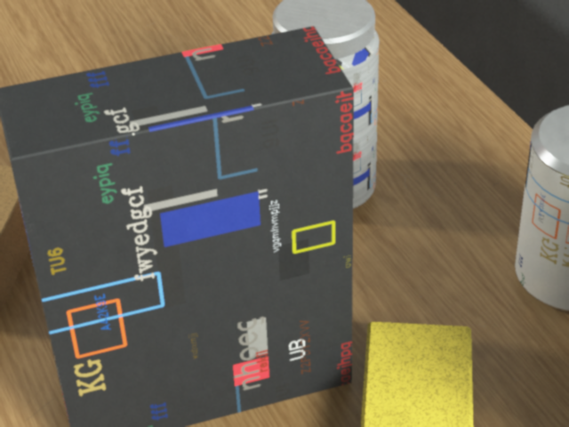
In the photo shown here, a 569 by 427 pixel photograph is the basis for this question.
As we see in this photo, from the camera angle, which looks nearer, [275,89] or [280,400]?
[275,89]

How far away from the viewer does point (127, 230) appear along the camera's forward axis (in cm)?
59.4

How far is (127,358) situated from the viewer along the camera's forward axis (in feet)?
2.126

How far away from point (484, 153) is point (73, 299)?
1.227ft

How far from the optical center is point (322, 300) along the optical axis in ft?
2.184

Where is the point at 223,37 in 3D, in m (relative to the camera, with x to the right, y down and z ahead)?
(-0.050, -0.143, 1.003)

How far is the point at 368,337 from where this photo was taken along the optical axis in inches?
27.78

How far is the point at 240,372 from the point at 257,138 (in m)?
0.158

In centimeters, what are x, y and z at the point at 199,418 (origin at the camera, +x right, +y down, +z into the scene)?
(-4.8, 11.6, 69.5)

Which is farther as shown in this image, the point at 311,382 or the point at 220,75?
the point at 311,382

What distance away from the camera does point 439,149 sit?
882mm

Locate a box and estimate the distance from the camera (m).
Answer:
(191, 228), 0.605 m

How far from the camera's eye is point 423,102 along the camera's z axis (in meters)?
0.927

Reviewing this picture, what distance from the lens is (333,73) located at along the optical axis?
59.1 cm

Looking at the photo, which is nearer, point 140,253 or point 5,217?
point 140,253

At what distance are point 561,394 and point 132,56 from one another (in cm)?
45.8

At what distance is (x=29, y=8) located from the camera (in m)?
1.048
